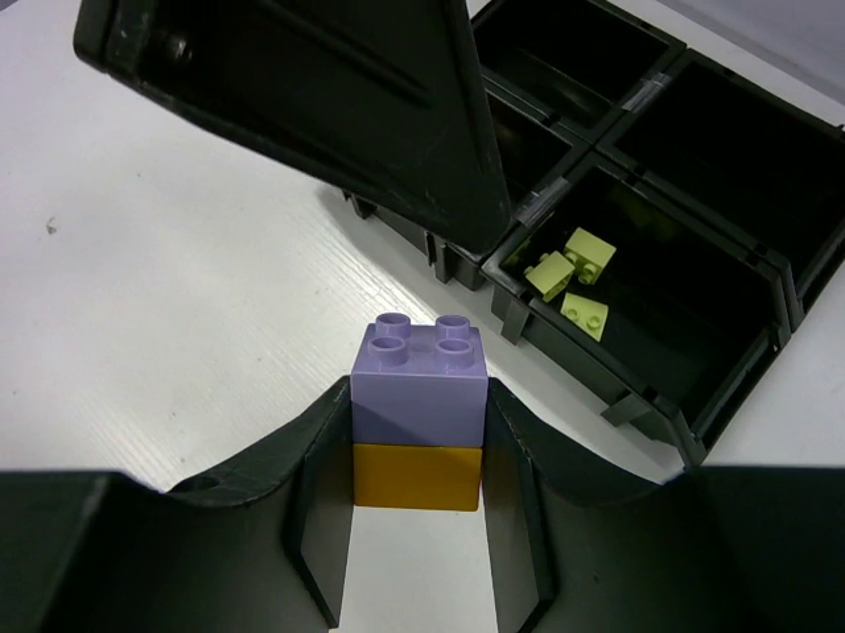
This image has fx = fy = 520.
Tell me how wide the purple lego @ (417, 375) is. I need it in centimeters. 3.1 centimetres, roughly.
What distance is the purple lego @ (417, 375) from the camera at (centimeters)? That's 11.8 centimetres.
